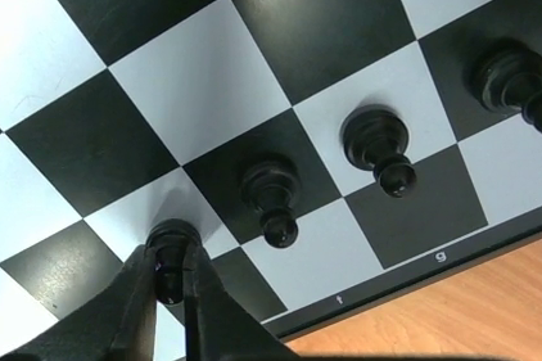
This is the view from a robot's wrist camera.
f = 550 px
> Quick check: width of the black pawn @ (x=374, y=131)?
approx. 1.4 centimetres
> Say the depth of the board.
approx. 12.4 centimetres
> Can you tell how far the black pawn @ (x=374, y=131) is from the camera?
approx. 13.1 centimetres
